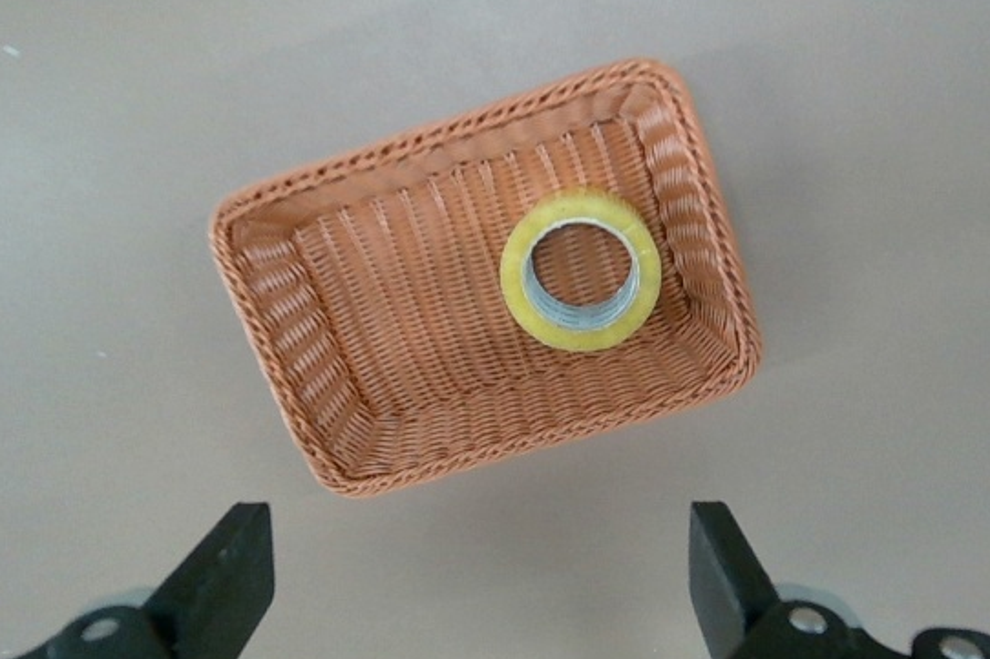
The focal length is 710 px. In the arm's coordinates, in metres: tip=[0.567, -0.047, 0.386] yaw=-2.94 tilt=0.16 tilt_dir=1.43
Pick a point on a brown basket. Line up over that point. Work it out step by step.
Brown basket: at (358, 260)
Going straight down, the gripper lands at: (539, 226)
Gap right in the image ~ -0.142 m
Gap up in the image ~ -0.035 m
Image right, in the arm's axes = (cos(yaw), sin(yaw)) = (cos(-2.94), sin(-2.94)) = (-0.980, -0.200)
Image up, in the arm's axes = (-sin(yaw), cos(yaw)) = (0.200, -0.980)
Move = gap right * image right + gap up * image up = -0.142 * (-0.980, -0.200) + (-0.035) * (0.200, -0.980) = (0.132, 0.063) m
New position = tip + move = (0.567, -0.047) + (0.132, 0.063) = (0.699, 0.016) m
Length of the move = sqrt(0.132**2 + 0.063**2) = 0.146 m
Lined up before moving (within 0.02 m)? 0.146 >= 0.02, so no
